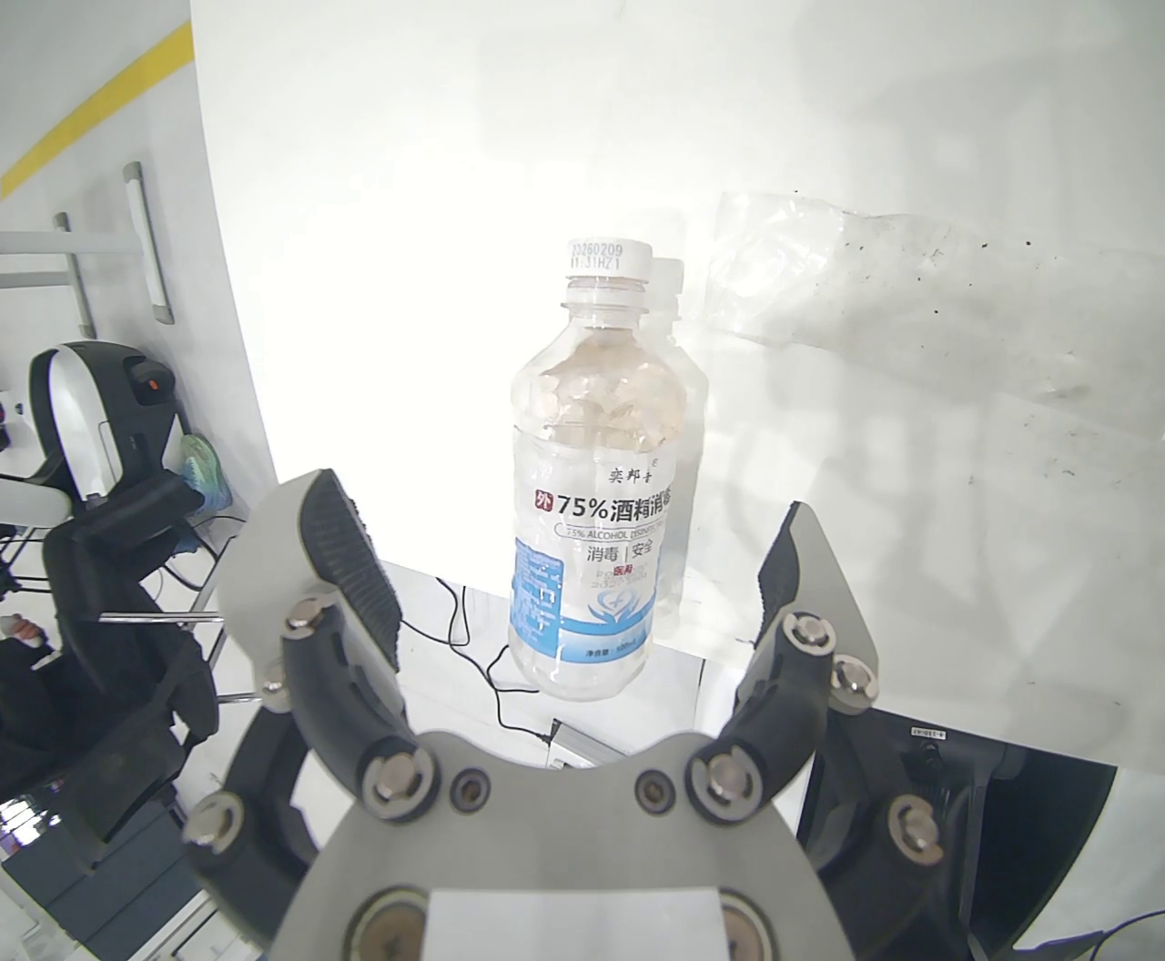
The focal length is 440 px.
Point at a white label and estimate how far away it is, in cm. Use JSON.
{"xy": [588, 511], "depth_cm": 15.2}
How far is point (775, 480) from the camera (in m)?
0.179
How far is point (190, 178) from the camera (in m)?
1.120
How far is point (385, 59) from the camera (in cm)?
18.9
